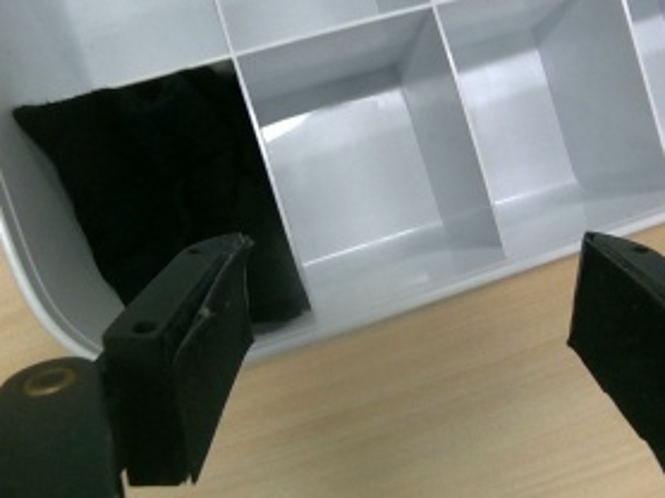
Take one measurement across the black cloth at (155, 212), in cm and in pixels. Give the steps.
Physical span: about 5.4 cm
Edges: (86, 234), (266, 177)
Apparent span = sqrt((266 - 86)^2 + (234 - 177)^2) = 189 px
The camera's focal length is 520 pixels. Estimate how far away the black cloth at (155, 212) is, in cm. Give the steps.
Distance from the camera = focal length * physical span / apparent span = 520 * 5.4 / 189 = 14.9 cm
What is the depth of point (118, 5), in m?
0.19
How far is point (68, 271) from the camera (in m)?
0.14
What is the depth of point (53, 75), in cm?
16.9
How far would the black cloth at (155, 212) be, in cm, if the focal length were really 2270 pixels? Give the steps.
Distance from the camera = focal length * physical span / apparent span = 2270 * 5.4 / 189 = 64.9 cm
